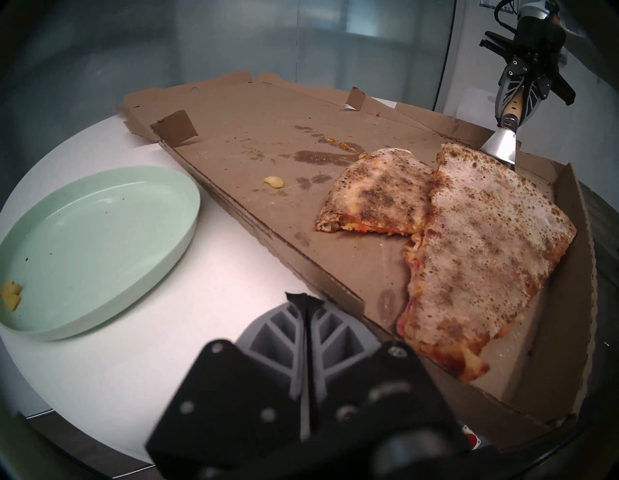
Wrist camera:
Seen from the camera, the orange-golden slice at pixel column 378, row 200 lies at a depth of 17.9 centimetres.
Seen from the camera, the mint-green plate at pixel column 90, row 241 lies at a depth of 15.6 centimetres.
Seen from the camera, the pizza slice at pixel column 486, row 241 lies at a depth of 14.3 centimetres.
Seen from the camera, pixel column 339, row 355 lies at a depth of 8.3 centimetres.
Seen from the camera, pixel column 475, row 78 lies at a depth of 143.0 centimetres.
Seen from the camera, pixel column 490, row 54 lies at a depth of 127.3 centimetres.
